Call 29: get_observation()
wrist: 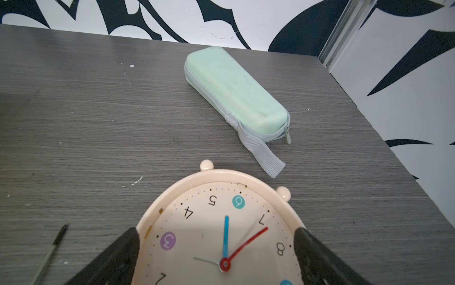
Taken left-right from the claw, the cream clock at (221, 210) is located 0.1 cm right.
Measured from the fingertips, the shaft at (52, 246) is 13.3 cm away.
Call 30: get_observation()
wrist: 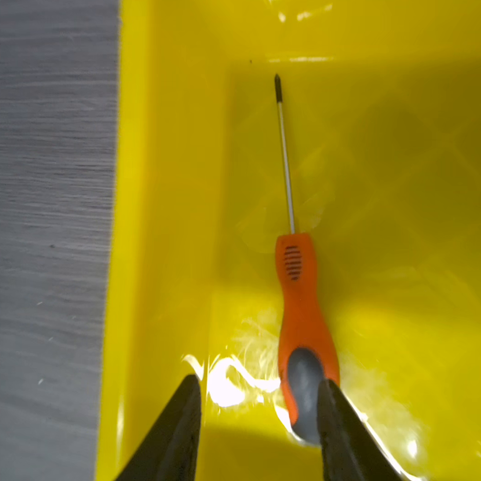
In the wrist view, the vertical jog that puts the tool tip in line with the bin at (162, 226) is 3.9 cm up.
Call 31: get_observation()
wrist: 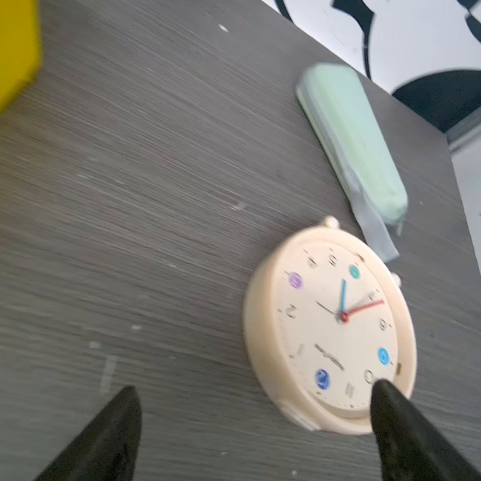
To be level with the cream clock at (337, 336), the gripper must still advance 8.1 cm.
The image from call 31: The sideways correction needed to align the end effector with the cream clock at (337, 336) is 4.7 cm right.
